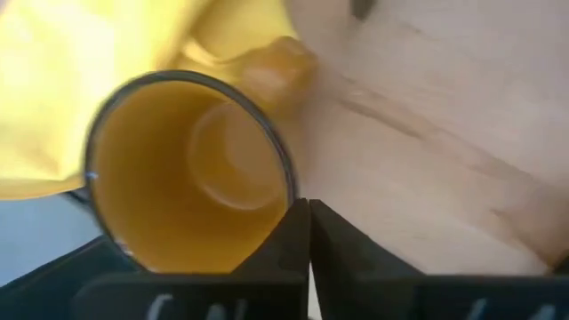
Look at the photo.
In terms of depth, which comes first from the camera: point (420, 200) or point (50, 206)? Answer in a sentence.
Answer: Point (420, 200) is nearer the lens.
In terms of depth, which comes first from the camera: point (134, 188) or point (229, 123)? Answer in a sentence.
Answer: Point (134, 188) is nearer the lens.
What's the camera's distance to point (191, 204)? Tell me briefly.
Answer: About 201 mm.
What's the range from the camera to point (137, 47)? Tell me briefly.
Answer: About 206 mm from the camera.
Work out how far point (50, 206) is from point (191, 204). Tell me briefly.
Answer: About 197 mm, straight-line.
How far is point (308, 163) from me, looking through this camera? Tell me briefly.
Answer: Estimated at 218 mm.
